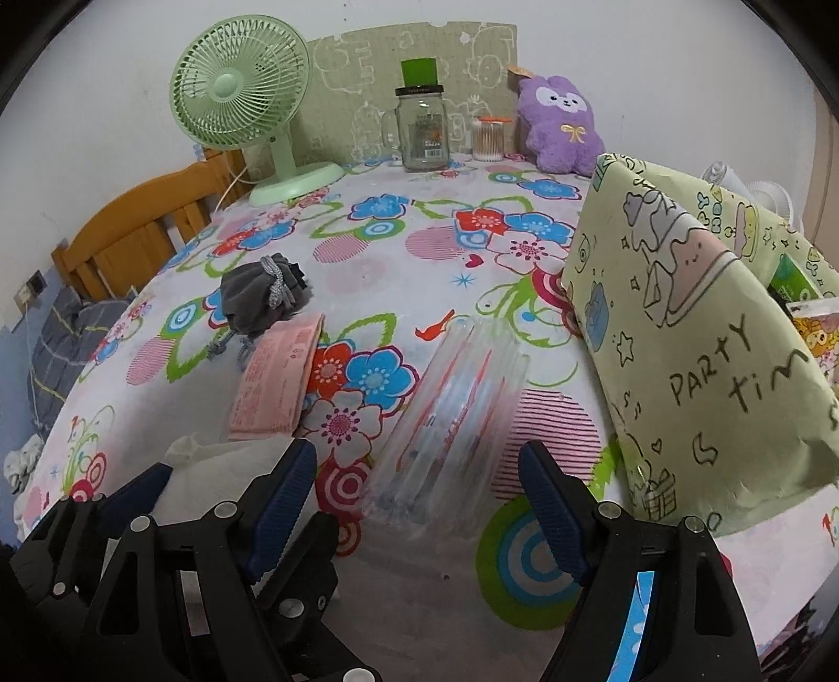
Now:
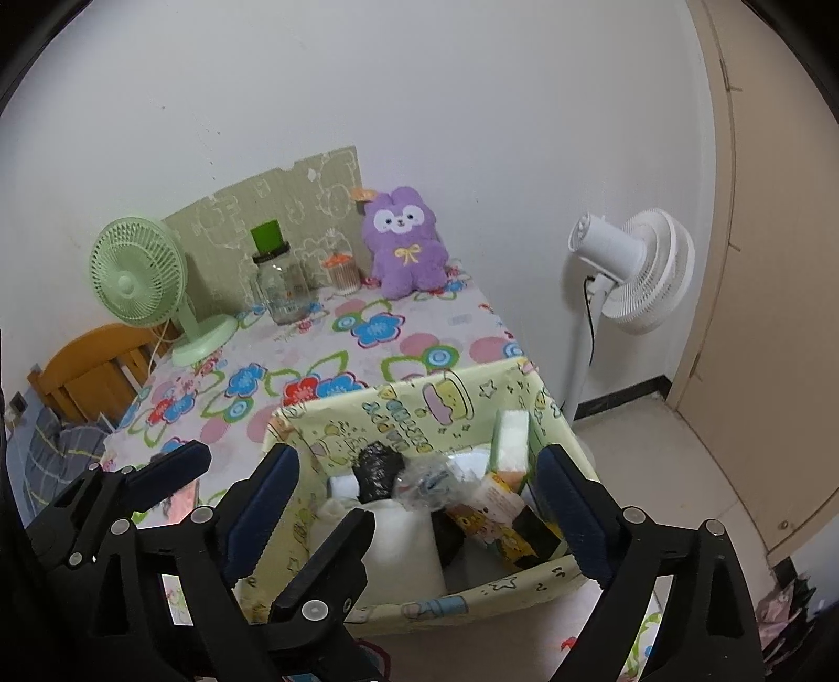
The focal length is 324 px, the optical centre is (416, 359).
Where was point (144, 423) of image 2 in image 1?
[205, 257]
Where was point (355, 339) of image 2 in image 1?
[529, 191]
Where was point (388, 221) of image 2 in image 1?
[553, 98]
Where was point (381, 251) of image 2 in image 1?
[544, 123]
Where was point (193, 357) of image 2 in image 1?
[283, 196]
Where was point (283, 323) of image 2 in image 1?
[416, 171]
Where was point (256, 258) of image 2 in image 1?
[400, 90]
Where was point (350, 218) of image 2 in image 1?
[497, 91]
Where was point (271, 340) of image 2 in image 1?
[405, 181]
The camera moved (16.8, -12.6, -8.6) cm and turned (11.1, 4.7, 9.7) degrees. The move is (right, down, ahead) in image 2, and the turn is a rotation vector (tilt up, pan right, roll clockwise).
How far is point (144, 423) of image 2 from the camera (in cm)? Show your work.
Same point in image 1: (205, 257)
Lens distortion: too large to triangulate
Estimated depth ~ 40.0 cm
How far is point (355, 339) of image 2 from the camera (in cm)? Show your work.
Same point in image 1: (529, 191)
Lens distortion: too large to triangulate
Estimated depth ~ 47.2 cm
